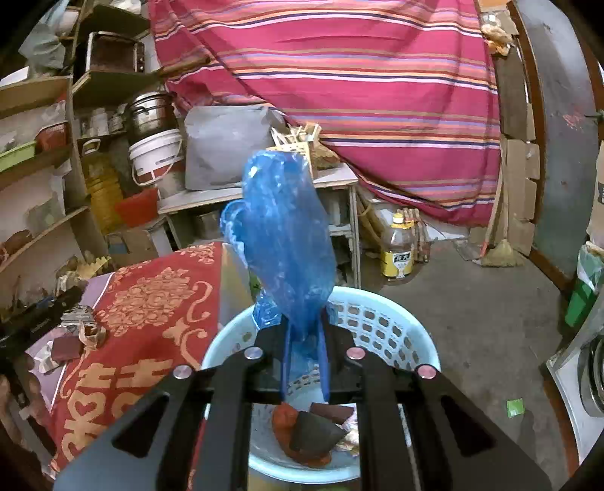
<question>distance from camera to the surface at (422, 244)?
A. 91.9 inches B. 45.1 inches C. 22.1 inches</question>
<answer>B</answer>
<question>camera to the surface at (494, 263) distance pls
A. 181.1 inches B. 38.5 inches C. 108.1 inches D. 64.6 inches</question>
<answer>B</answer>
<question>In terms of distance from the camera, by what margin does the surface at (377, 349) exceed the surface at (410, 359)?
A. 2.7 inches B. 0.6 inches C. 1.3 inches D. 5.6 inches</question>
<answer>A</answer>
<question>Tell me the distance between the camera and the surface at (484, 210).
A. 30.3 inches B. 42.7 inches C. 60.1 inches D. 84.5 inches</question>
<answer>B</answer>
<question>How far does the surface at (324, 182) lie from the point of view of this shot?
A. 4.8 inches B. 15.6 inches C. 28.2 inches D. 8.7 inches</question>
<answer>C</answer>
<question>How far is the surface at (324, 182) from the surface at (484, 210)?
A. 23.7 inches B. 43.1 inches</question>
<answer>B</answer>
